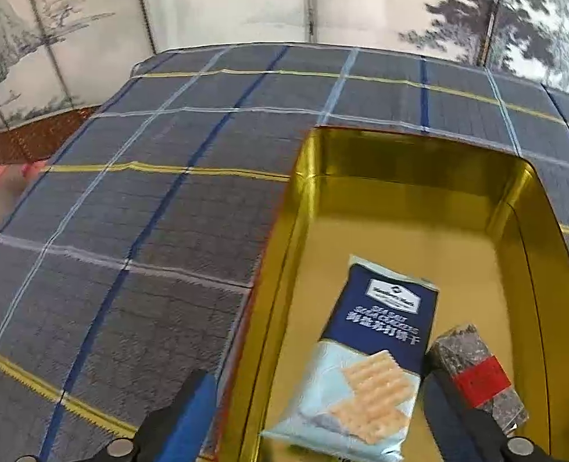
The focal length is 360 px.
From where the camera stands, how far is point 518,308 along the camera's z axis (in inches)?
7.59

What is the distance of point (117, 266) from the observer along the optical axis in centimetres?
24.8

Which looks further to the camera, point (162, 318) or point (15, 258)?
point (15, 258)

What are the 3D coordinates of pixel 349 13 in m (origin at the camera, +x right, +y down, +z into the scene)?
(0.158, -0.604, 0.841)

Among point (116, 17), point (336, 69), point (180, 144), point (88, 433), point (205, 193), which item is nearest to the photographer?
point (88, 433)

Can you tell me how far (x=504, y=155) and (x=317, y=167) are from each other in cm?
14.3

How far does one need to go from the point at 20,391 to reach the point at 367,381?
0.234m

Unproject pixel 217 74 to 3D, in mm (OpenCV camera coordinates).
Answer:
(-94, -217, 457)

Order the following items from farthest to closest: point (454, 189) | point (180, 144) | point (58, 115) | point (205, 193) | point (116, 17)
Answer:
point (58, 115) → point (116, 17) → point (180, 144) → point (205, 193) → point (454, 189)

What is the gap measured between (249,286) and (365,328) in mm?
86

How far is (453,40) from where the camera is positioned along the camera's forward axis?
0.789 meters

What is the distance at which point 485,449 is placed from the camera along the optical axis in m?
0.060

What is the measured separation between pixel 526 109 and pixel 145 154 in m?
0.455

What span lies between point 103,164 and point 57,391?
238 mm

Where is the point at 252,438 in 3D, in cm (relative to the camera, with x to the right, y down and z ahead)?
(-1.7, 9.8, 15.1)

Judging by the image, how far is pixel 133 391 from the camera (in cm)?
18.3

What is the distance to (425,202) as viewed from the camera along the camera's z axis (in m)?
0.259

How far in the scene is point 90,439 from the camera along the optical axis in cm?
16.3

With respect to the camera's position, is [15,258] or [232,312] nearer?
[232,312]

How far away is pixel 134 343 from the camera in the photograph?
20.5cm

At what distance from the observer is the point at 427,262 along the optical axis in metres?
0.225

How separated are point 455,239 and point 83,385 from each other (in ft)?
0.892

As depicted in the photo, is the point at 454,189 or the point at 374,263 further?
the point at 454,189
